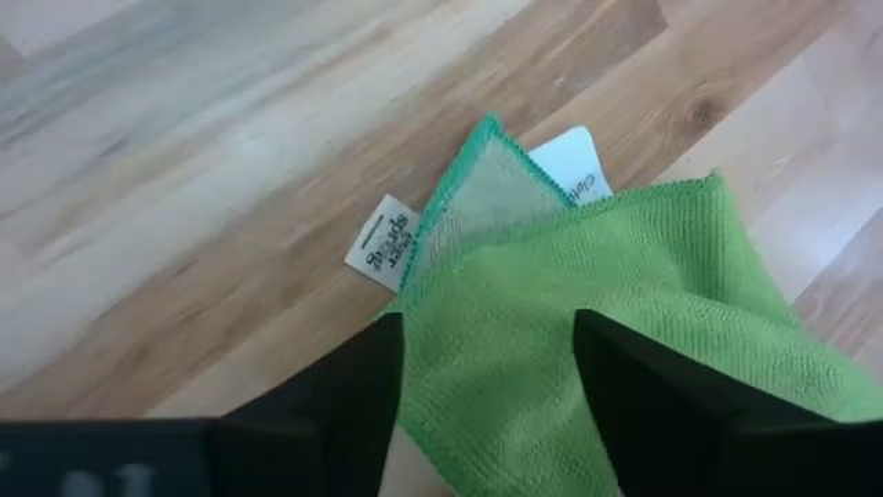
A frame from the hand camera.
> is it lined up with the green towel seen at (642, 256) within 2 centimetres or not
No
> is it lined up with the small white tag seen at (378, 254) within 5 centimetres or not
Yes
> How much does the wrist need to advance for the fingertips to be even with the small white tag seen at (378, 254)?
~2.9 centimetres
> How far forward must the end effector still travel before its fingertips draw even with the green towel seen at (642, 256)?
~4.7 centimetres
